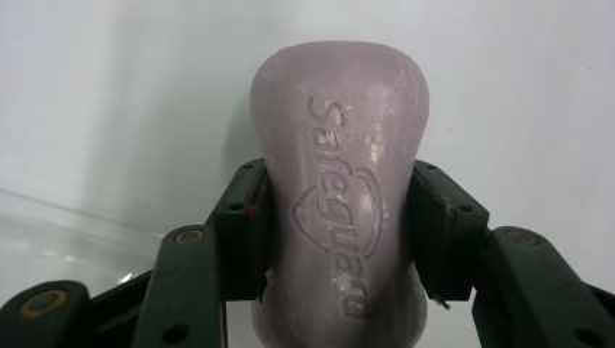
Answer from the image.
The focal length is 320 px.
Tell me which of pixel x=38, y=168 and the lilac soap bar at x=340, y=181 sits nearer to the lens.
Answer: The lilac soap bar at x=340, y=181
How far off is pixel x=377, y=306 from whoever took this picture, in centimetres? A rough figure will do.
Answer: 7 cm
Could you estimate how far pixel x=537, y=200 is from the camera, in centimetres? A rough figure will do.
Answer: 13 cm
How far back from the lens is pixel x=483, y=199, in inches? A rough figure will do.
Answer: 5 in
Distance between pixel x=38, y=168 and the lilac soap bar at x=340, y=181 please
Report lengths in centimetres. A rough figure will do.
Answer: 14 cm
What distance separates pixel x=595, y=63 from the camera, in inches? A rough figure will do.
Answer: 5 in
